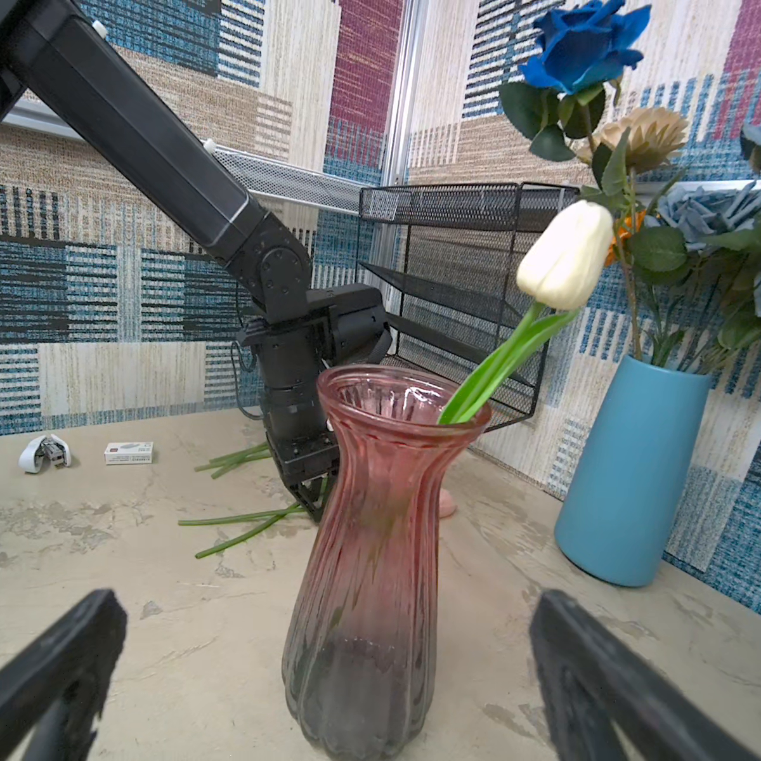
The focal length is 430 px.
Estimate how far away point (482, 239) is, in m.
0.701
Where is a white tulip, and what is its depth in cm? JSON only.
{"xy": [564, 260], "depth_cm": 18.8}
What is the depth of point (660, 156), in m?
0.462
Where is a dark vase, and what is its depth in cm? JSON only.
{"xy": [361, 632], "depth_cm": 24.9}
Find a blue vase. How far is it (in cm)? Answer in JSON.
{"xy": [628, 484], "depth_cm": 42.1}
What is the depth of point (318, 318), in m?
0.384
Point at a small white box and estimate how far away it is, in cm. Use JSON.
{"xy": [133, 453], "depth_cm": 56.7}
